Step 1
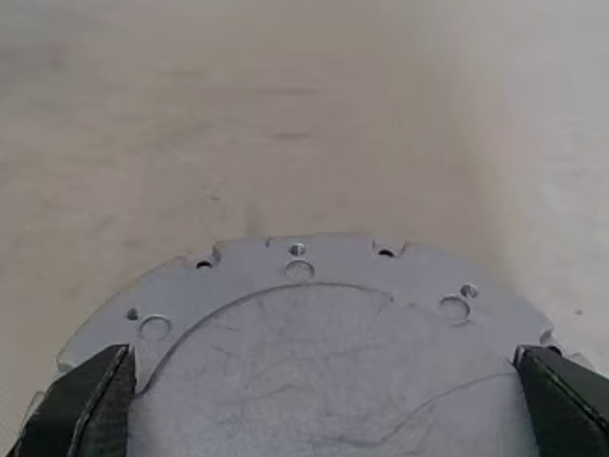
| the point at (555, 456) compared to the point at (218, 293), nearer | the point at (555, 456) |
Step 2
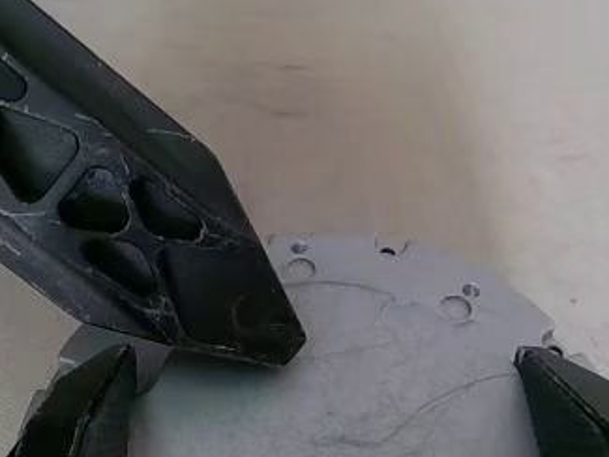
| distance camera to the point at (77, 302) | 9.3 cm |
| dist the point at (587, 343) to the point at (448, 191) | 5.0 cm |
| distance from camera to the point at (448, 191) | 18.7 cm |
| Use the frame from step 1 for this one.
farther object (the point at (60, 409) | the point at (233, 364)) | the point at (233, 364) |
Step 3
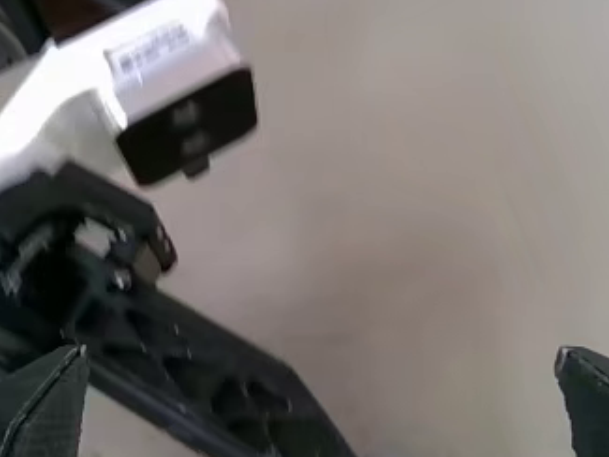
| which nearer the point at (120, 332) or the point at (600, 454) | the point at (600, 454) |
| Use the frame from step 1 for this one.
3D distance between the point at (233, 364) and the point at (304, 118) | 12.0 cm |
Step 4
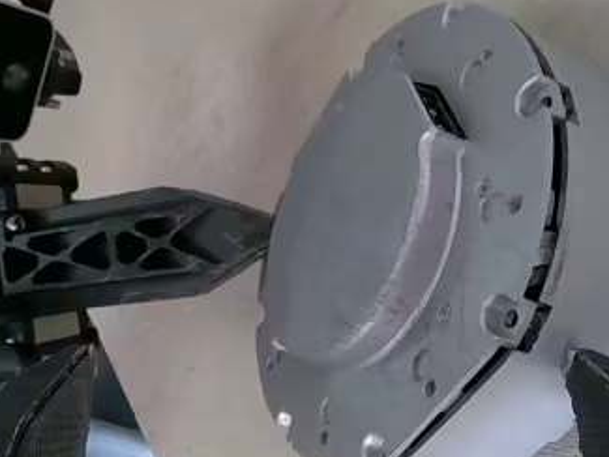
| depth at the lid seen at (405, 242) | 12.9 cm |
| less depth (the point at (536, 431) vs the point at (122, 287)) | the point at (536, 431) |
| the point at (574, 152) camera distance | 11.8 cm |
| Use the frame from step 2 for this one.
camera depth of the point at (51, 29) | 8.9 cm |
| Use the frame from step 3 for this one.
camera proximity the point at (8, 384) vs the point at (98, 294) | the point at (8, 384) |
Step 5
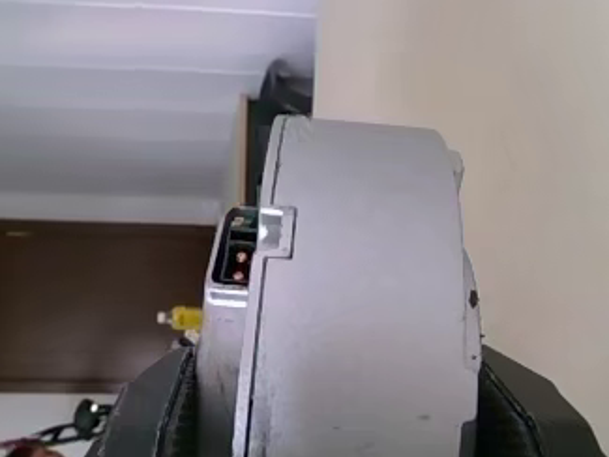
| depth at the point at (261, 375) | 8.0 cm |
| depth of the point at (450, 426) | 7.9 cm |
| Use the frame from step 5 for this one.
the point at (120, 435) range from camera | 7.4 cm |
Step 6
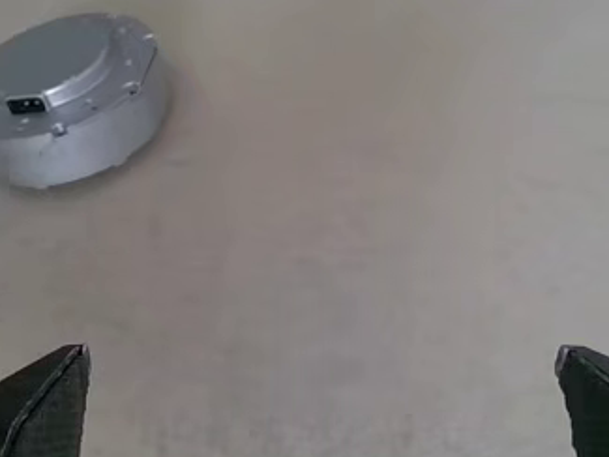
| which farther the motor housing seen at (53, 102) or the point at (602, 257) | the motor housing seen at (53, 102) |
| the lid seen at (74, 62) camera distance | 30.3 cm |
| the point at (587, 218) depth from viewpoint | 25.6 cm |
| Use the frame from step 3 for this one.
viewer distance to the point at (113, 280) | 16.6 cm |
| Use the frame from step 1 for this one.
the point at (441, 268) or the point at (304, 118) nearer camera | the point at (441, 268) |
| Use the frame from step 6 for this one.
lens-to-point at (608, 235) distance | 24.9 cm |
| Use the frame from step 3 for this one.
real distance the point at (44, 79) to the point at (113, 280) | 5.1 cm |
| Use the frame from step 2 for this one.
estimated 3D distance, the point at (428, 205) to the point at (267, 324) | 9.3 cm |
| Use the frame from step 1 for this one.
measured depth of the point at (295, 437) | 9.7 cm |
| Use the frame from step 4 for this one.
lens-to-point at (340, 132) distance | 16.5 cm |
